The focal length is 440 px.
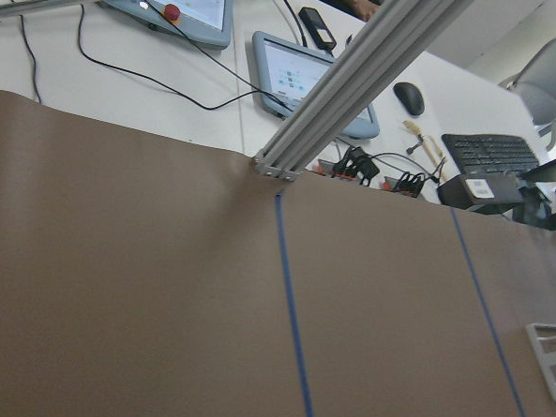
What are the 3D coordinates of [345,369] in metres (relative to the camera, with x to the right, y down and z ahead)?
(0.087, 0.207, 0.558)

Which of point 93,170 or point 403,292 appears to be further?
point 403,292

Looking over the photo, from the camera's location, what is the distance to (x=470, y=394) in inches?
25.33

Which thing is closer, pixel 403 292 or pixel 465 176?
pixel 403 292

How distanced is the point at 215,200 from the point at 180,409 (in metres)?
0.26

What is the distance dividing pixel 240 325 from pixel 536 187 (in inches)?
40.61

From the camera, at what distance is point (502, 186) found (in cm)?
108.6

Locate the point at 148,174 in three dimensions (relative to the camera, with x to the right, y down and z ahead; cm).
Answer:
(-16.3, -4.3, 54.8)

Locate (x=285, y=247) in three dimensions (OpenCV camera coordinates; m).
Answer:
(0.010, 0.055, 0.604)

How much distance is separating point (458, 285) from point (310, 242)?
30.1 cm

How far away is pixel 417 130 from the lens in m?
1.12

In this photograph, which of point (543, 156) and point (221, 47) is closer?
point (221, 47)

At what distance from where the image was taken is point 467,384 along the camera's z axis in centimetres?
65.1

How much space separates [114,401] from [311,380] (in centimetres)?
22.9

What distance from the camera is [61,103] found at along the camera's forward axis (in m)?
0.65

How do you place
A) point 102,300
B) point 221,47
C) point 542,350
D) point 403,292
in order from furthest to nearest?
point 221,47, point 542,350, point 403,292, point 102,300

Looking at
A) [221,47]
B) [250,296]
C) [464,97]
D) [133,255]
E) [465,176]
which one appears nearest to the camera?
[133,255]

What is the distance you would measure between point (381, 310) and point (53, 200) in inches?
17.97

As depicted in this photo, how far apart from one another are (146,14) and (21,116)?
39.1cm

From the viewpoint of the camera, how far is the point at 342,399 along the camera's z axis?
0.54m

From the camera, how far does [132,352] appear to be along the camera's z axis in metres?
0.44

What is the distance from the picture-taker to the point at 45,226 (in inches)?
17.95

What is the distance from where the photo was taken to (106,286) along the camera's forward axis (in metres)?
0.46
